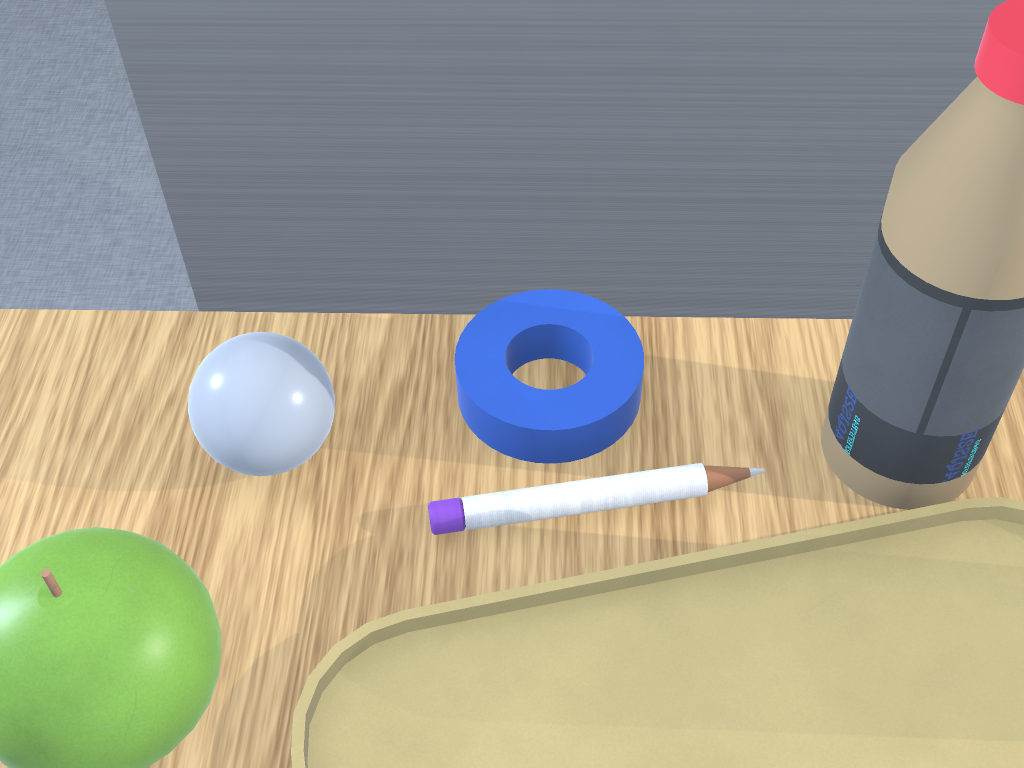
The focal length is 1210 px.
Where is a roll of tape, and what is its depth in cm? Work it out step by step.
Pixel: (555, 413)
Endpoints: (456, 376), (642, 376)
Size in the image = 642 - 456 = 186 px
Actual size ≈ 6.6 cm
Depth = focal length * actual size / size in the image = 1210 * 6.6 / 186 = 42.9 cm
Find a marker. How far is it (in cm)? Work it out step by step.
Pixel: (581, 496)
Endpoints: (429, 518), (764, 470)
Size in the image = sqrt((764 - 429)^2 + (518 - 470)^2) = 338 px
Actual size ≈ 11.6 cm
Depth = focal length * actual size / size in the image = 1210 * 11.6 / 338 = 41.5 cm
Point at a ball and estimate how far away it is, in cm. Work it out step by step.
Pixel: (261, 404)
Endpoints: (188, 404), (334, 404)
Size in the image = 334 - 188 = 146 px
Actual size ≈ 4.8 cm
Depth = focal length * actual size / size in the image = 1210 * 4.8 / 146 = 39.8 cm
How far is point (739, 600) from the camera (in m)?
0.39
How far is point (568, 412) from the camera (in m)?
0.42
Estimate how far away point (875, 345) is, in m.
0.38
